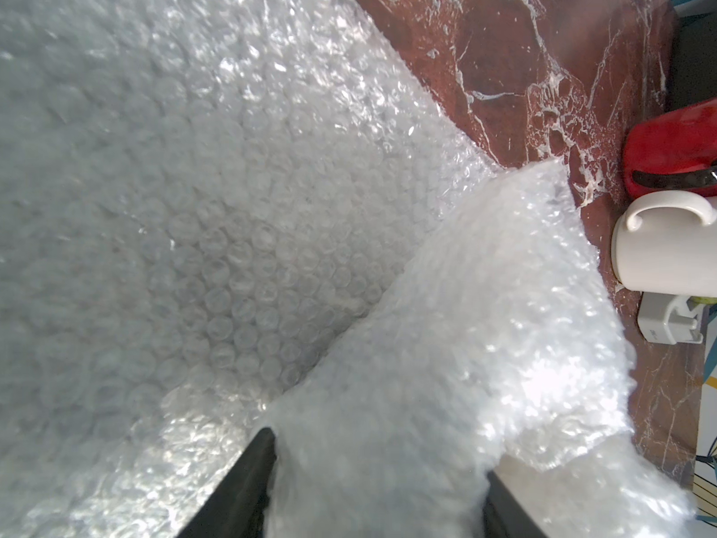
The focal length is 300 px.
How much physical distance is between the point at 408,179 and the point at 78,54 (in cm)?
13.3

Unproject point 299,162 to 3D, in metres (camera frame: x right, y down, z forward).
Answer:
(-0.025, -0.042, 0.125)

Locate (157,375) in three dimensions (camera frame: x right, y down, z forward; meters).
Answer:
(-0.074, 0.037, 0.110)

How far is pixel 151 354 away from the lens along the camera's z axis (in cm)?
10.8

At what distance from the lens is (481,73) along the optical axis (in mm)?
202

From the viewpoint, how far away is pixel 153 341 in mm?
108

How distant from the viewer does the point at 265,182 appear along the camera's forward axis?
0.12 meters

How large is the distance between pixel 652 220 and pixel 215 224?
0.36 metres

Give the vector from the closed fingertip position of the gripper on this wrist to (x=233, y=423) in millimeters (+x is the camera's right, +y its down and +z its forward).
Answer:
(-51, 10, 29)

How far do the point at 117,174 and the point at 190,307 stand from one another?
4.7cm

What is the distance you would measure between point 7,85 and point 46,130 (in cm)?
1.3

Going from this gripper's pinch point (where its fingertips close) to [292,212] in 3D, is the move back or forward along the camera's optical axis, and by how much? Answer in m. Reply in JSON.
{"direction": "forward", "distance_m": 0.031}

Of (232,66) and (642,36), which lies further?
(642,36)

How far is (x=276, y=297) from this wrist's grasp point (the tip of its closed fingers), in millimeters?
63

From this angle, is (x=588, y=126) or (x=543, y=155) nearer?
(x=543, y=155)

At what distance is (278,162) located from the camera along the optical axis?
0.12 m

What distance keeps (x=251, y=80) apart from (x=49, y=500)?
0.15 m

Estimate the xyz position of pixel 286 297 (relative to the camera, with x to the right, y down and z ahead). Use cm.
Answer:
(-3.2, 1.2, 13.4)

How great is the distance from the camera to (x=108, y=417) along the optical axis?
0.339ft

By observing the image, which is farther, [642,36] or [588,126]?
[642,36]

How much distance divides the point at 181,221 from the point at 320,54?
8.5 centimetres

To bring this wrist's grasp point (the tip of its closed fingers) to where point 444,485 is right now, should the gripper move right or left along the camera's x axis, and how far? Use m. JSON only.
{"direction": "right", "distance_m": 0.020}

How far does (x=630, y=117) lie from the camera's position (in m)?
0.33

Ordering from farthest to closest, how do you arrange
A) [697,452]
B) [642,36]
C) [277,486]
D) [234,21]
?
[697,452] → [642,36] → [234,21] → [277,486]

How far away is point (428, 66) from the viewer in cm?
17.8

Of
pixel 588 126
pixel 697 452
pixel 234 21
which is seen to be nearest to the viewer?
pixel 234 21

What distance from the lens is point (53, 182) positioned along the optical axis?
8.8 cm
